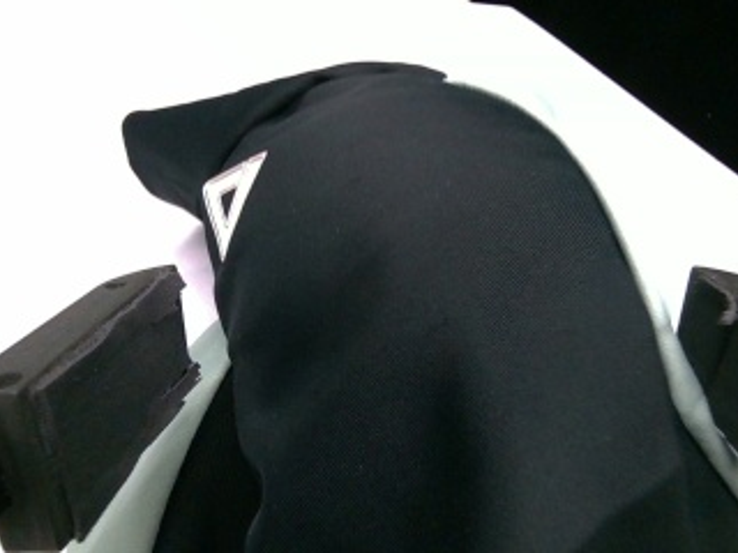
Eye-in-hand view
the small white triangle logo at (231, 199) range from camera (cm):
9.8
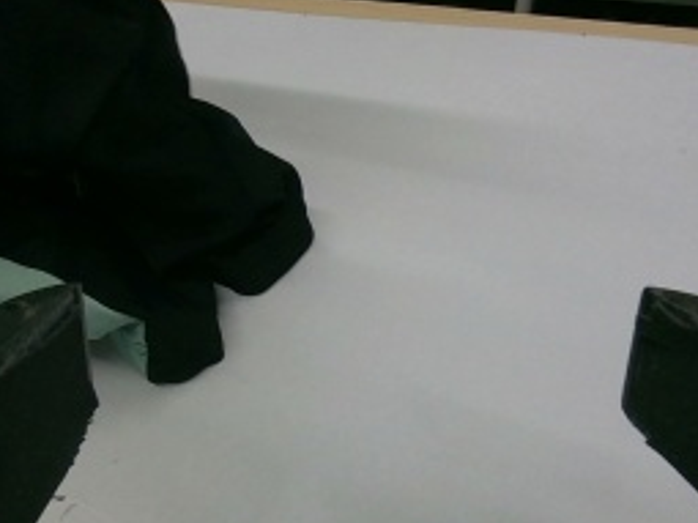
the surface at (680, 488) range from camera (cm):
16.5
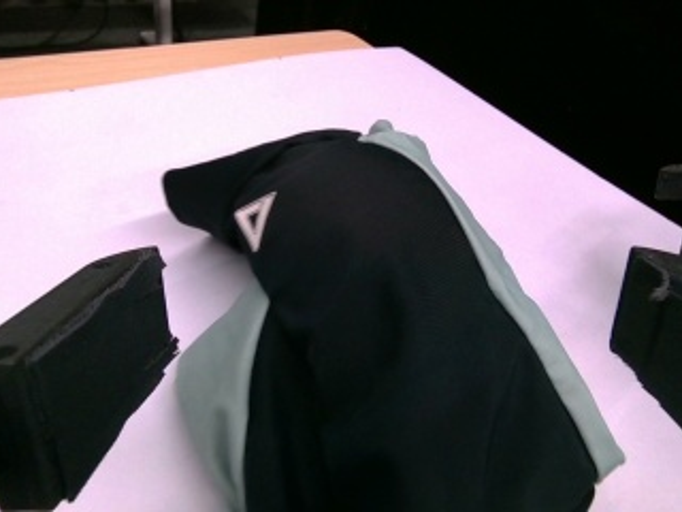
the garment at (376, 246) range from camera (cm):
16.4
